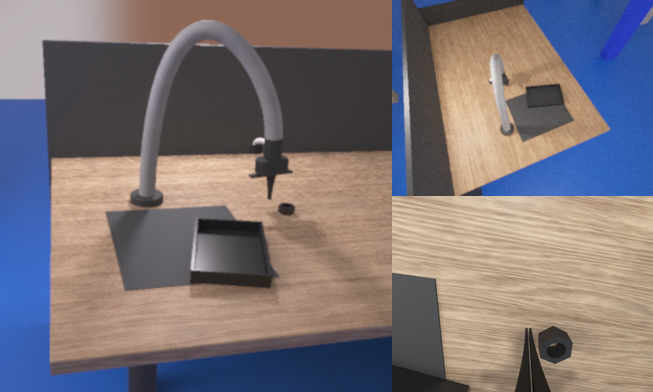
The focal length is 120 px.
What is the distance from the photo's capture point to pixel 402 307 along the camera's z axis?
0.140m

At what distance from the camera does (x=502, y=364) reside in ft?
0.582

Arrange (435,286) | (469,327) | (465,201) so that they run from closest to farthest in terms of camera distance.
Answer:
(465,201), (435,286), (469,327)

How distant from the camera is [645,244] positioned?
0.122 m

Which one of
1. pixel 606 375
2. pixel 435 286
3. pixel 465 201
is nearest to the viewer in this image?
pixel 465 201

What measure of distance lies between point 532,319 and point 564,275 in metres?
0.066

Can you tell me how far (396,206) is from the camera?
0.354 ft

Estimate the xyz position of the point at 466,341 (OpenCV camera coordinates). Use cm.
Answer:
(-7.7, 6.6, 16.2)

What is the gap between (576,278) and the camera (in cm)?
13.4

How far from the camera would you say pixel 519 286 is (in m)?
0.136

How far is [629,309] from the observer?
149 millimetres

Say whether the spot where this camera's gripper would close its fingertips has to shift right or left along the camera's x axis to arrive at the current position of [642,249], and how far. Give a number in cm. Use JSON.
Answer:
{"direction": "right", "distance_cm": 12.2}

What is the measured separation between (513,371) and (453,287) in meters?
0.153

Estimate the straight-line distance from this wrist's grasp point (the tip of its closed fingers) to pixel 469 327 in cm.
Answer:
8.2

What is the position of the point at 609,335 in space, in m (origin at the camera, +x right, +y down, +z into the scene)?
(0.121, 0.058, 0.162)

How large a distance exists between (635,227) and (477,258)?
0.164m

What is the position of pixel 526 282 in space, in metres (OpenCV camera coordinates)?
(0.005, -0.013, 0.134)

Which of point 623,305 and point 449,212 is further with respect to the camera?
point 623,305

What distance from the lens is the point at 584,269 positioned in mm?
130

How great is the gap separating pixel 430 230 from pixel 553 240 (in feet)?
0.404

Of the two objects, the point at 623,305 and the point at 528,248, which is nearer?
the point at 528,248

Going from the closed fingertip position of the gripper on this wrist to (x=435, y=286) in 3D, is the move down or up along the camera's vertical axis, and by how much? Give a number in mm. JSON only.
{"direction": "up", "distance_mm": 49}

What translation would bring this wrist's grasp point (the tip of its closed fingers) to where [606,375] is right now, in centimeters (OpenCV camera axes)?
(13.1, 9.2, 6.6)

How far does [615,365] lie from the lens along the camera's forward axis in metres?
0.182

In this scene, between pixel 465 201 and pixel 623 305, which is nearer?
pixel 465 201

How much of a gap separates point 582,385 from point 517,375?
0.371 ft

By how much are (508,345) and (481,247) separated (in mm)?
130
